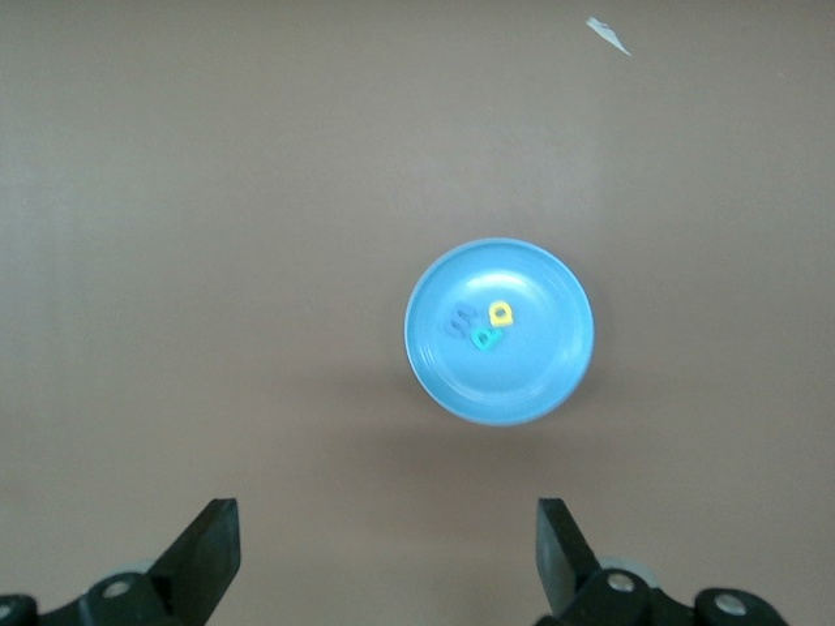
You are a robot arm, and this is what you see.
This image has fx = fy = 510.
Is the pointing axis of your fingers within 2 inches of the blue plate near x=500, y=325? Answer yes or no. no
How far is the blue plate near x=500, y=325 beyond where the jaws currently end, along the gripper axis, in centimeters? 38.4 centimeters
